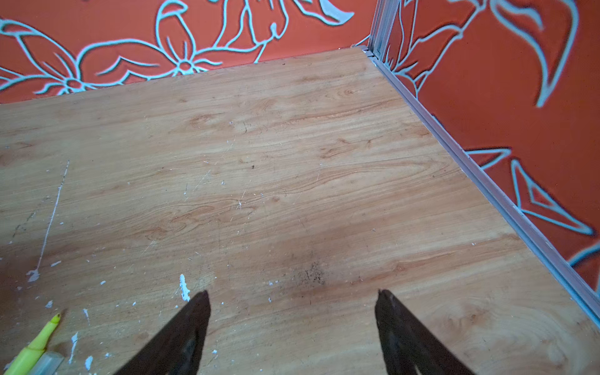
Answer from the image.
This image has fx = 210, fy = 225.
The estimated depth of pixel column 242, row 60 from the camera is 49.3 centimetres.
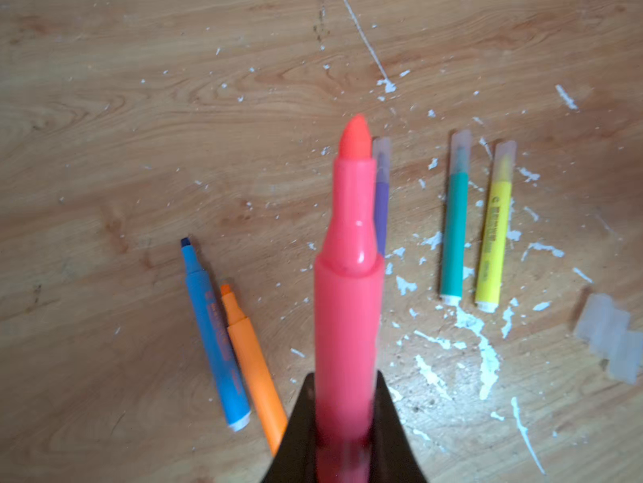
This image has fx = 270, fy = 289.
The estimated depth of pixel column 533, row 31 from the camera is 25.1 centimetres.
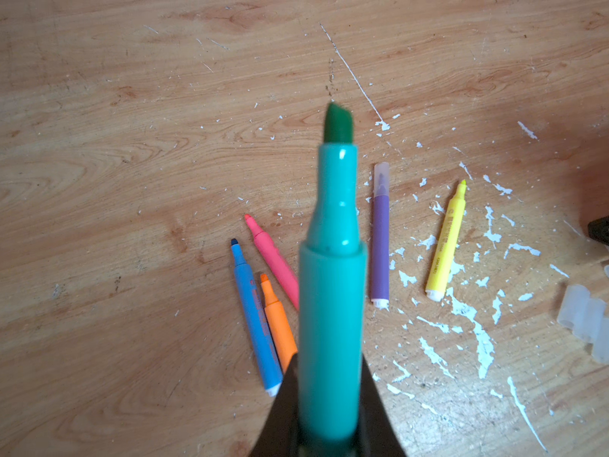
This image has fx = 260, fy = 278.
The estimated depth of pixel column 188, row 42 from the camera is 32.8 centimetres.
